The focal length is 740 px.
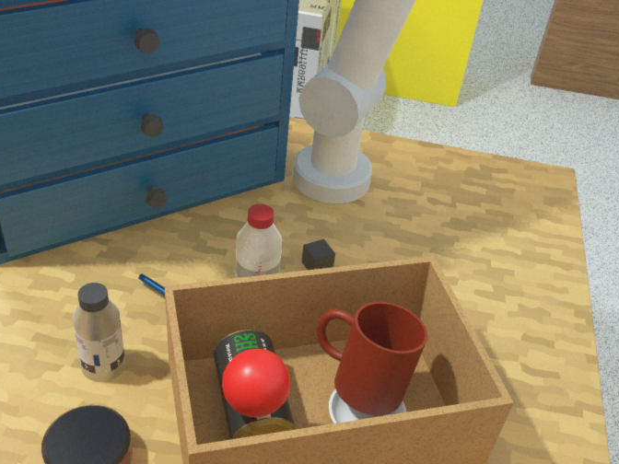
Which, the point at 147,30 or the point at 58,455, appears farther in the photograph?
the point at 147,30

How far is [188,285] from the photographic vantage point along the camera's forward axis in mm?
761

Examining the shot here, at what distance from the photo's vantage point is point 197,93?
913 millimetres

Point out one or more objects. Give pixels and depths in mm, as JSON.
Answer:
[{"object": "bottle", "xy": [99, 334], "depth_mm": 754}, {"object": "mug", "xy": [373, 365], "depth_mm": 733}]

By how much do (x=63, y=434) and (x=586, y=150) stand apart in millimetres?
2289

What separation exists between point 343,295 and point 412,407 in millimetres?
143

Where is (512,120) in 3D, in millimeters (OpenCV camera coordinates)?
(739, -408, 2711)

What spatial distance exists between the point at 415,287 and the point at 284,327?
0.515 feet

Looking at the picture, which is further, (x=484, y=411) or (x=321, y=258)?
(x=321, y=258)

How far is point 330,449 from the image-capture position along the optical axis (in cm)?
66.4

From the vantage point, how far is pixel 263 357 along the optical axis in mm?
684

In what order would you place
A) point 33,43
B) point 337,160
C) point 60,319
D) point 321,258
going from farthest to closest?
1. point 337,160
2. point 321,258
3. point 60,319
4. point 33,43

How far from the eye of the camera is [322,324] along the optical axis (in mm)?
785

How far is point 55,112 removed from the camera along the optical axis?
2.705 feet

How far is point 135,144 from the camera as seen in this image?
0.91m

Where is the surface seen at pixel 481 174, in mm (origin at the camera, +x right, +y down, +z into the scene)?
(270, -90, 1167)

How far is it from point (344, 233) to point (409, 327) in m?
0.27

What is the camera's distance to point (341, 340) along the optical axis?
0.88 metres
